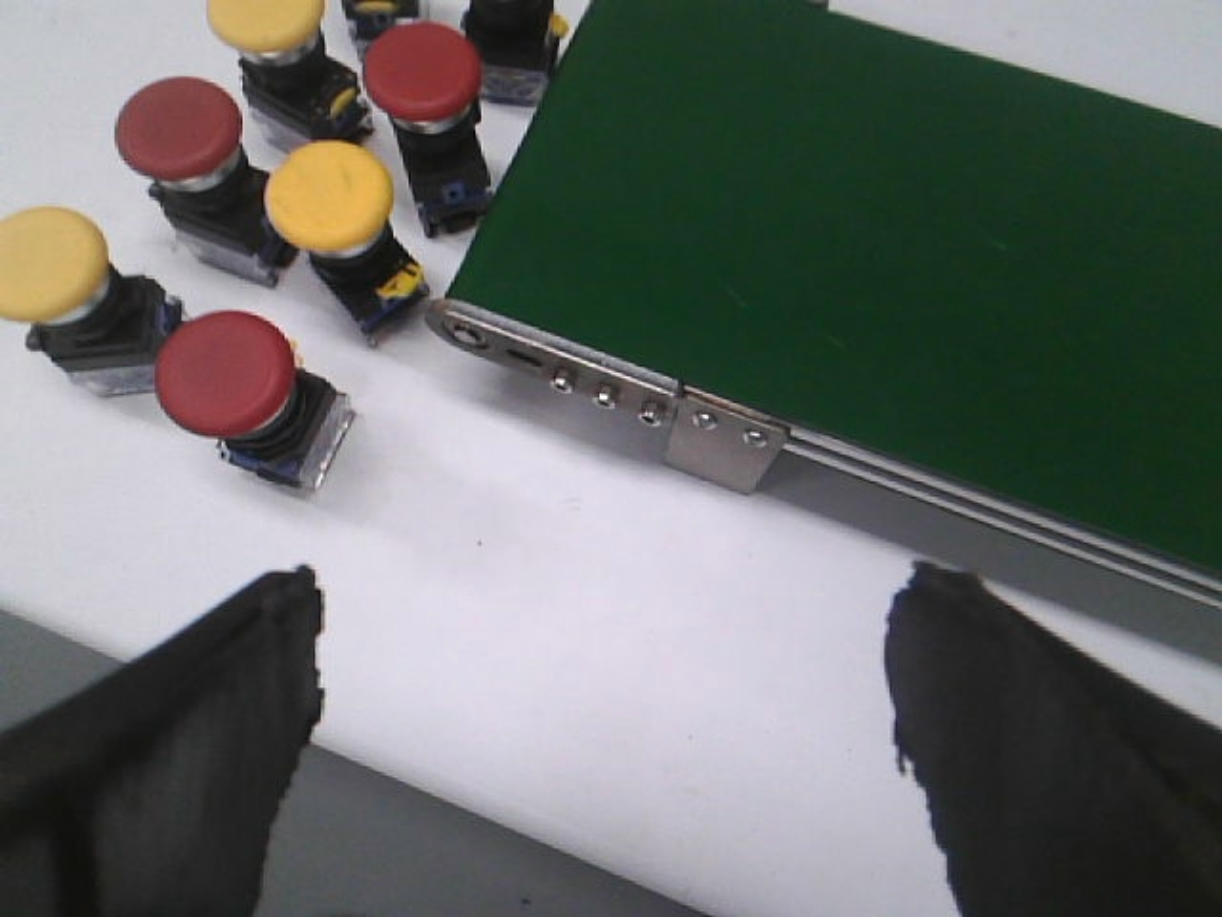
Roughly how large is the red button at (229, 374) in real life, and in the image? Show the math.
Actual size ≈ 3.8 cm
Edge pixels: (155, 374), (294, 374)
Apparent size = 294 - 155 = 139 px
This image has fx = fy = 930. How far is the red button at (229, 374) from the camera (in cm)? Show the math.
Depth = focal length · actual size / apparent size = 930 · 3.8 / 139 = 25.4 cm
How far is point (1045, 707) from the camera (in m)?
0.086
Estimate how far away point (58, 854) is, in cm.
6.5
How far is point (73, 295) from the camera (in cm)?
27.4
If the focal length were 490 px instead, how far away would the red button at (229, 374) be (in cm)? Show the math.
Depth = focal length · actual size / apparent size = 490 · 3.8 / 139 = 13.4 cm
